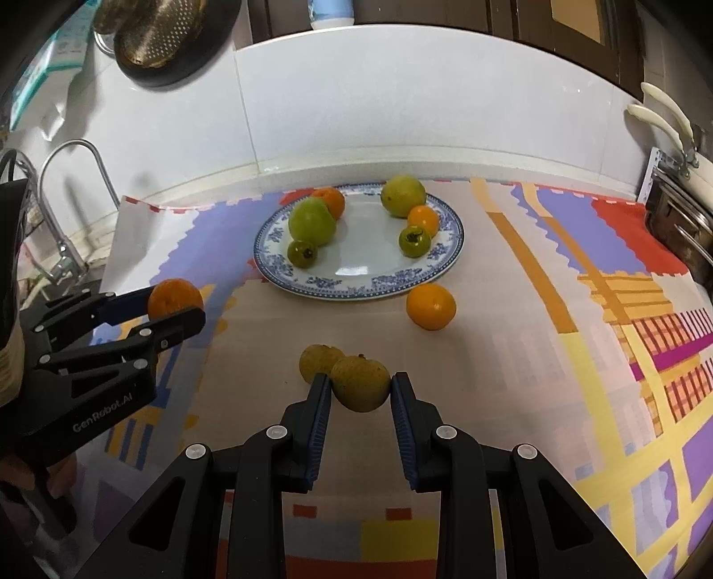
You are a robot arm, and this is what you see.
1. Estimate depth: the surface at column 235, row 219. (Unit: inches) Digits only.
13.3
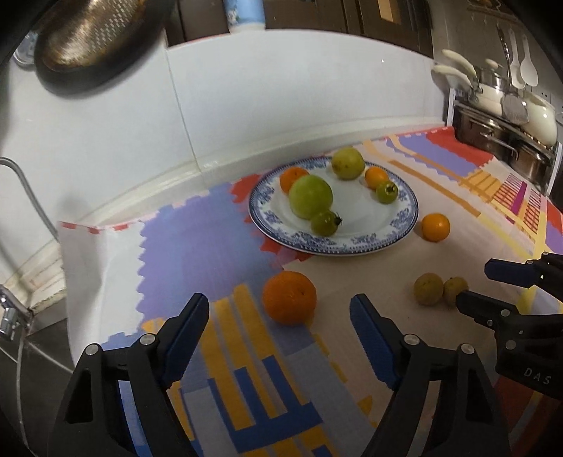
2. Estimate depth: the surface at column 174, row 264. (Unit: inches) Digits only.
8.7
